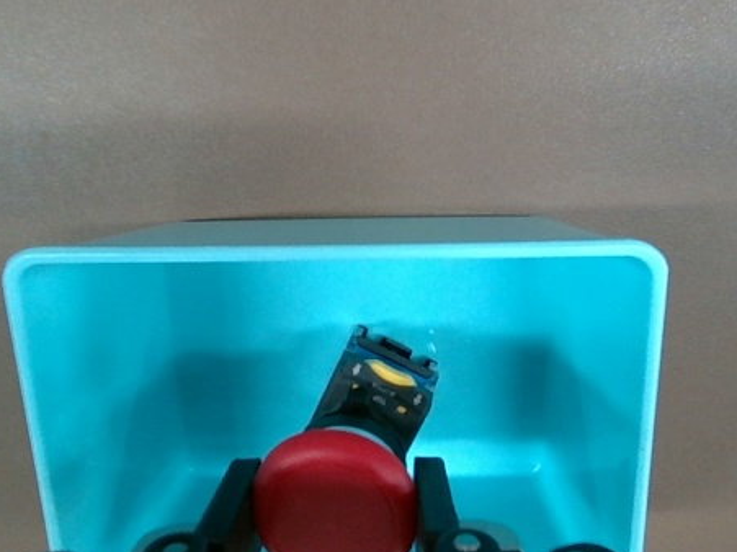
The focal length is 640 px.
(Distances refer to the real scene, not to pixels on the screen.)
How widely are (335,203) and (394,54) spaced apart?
4.9cm

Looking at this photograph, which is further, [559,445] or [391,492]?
[559,445]

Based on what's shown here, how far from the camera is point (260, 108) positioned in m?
0.20

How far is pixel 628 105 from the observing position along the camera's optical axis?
0.626ft

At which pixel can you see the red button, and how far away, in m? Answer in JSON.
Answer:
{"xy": [335, 505], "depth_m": 0.141}

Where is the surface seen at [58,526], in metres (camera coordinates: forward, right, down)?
(0.154, -0.075, 0.060)

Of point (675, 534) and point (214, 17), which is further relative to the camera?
point (675, 534)

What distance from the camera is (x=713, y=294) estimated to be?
8.10 inches

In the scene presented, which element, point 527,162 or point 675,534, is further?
point 675,534

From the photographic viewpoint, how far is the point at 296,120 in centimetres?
19.6

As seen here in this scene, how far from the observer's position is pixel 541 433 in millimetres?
218

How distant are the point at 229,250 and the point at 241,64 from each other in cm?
8.1

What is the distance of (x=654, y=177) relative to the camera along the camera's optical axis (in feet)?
0.64

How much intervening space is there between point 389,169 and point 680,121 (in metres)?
0.09

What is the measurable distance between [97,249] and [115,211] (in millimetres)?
70

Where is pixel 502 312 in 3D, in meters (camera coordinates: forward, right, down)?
(0.208, 0.044, 0.012)

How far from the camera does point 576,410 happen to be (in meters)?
0.19

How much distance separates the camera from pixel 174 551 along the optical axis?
0.12 meters
